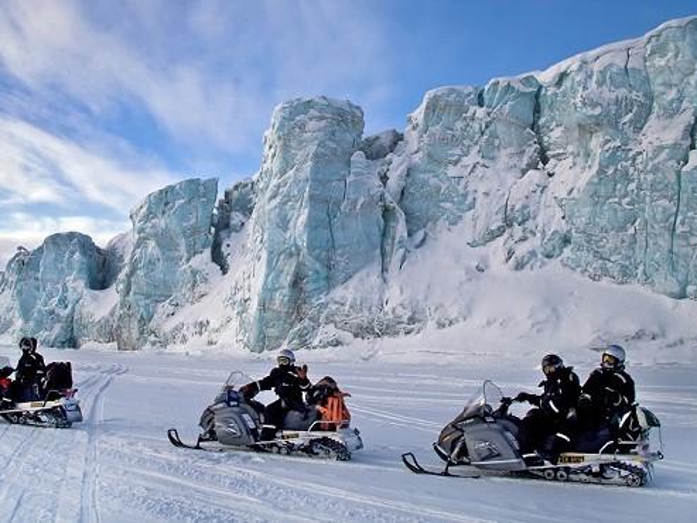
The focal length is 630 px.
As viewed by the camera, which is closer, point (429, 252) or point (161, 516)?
point (161, 516)

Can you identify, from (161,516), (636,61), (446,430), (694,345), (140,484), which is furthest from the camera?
(636,61)

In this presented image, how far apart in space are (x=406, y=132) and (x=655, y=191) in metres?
16.1

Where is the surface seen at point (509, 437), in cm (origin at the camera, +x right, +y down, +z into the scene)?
(175, 191, 693)

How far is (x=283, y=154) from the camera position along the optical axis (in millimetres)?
39451

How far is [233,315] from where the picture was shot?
42.3 metres

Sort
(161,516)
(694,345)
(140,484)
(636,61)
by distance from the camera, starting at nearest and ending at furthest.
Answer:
(161,516), (140,484), (694,345), (636,61)

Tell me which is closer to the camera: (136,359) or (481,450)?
(481,450)

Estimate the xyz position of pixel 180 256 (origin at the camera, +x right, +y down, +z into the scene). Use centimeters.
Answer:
(-1340, -40, 4918)

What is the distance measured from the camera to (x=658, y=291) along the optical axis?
30540 mm

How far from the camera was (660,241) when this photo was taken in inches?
1207

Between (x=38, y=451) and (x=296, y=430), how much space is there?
3.16 m

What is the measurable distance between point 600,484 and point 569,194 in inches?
1128

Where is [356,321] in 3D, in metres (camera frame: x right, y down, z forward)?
(0.45, 3.38, 35.30)

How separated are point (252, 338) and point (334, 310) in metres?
5.59

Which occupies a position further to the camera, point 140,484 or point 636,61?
point 636,61

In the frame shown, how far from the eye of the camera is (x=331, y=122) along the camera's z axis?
39.0 meters

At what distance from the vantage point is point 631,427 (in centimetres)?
678

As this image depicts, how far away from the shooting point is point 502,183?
121 ft

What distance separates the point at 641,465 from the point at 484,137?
33.0 metres

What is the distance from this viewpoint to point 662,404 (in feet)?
46.0

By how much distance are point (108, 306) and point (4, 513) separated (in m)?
49.3

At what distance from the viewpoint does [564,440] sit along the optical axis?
22.8 ft
